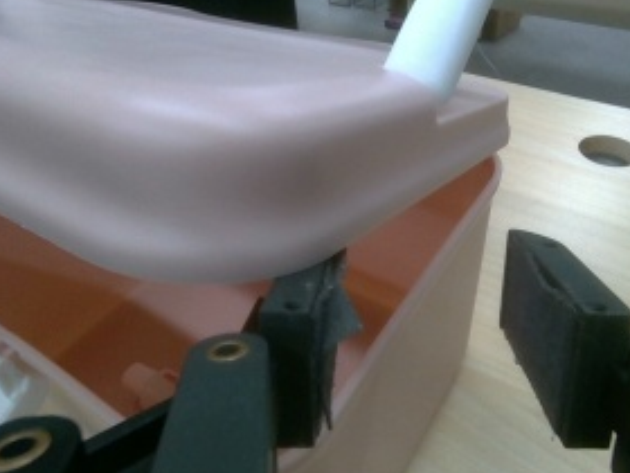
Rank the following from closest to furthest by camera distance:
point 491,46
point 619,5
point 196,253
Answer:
point 196,253 → point 619,5 → point 491,46

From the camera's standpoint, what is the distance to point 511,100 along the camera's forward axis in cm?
46.1

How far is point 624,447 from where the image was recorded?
65 mm

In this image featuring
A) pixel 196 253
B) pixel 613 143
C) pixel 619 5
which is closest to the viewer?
pixel 196 253

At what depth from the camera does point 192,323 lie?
11.76 inches

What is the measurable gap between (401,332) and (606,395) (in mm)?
75

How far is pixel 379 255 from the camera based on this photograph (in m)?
0.278

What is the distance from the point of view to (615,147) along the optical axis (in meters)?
0.399

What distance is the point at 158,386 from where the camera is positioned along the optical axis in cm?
26.1

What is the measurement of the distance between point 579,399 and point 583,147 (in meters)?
0.402

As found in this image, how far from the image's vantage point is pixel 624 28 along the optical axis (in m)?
1.277

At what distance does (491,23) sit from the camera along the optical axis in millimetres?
1983

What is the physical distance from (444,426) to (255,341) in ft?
0.637

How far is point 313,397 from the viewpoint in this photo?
0.076 meters

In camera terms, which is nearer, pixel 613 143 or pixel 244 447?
pixel 244 447

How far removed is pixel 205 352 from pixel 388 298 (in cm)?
22.5

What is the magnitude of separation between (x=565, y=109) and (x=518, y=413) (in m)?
0.326

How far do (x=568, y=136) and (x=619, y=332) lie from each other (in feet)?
1.308

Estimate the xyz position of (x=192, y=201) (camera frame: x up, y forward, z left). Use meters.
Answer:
(0.005, 0.077, 0.018)

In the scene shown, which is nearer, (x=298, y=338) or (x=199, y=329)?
(x=298, y=338)

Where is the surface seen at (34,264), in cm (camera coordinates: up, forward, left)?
(-1.5, 28.2, 14.8)

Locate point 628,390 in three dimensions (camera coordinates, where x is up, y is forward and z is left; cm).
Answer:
(-2.2, 6.3, -4.4)

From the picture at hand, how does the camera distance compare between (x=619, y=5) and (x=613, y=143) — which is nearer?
(x=613, y=143)
